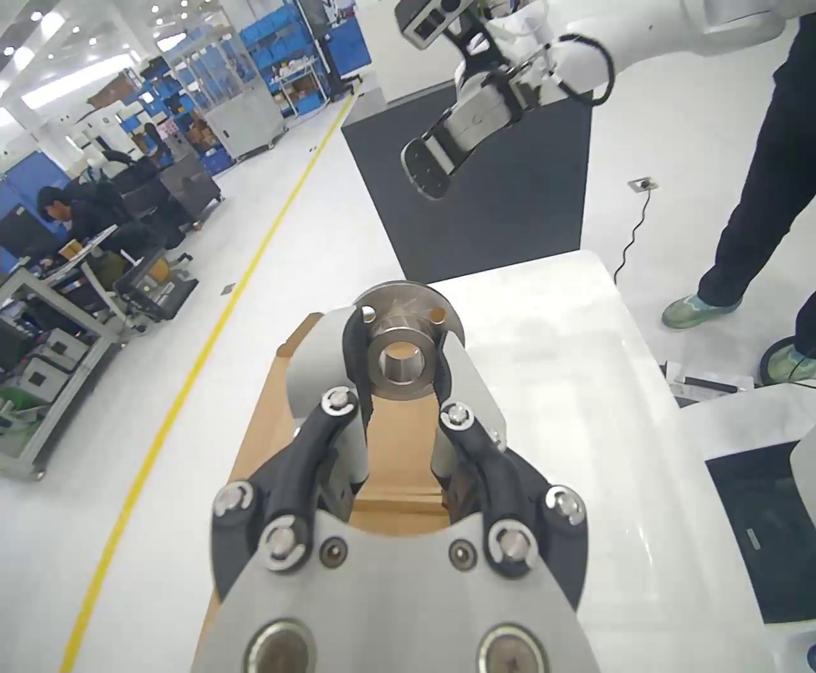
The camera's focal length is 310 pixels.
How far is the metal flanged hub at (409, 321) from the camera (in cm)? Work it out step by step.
Real span ≈ 5.0 cm
Endpoints: (402, 280), (424, 396)
Span in pixels = √((424 − 402)² + (396 − 280)²) = 118 px
Distance = focal length × real span / span in pixels = 310 × 5.0 / 118 = 13.1 cm
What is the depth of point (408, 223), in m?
1.188
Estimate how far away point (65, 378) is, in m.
2.110
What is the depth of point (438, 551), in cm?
6.0
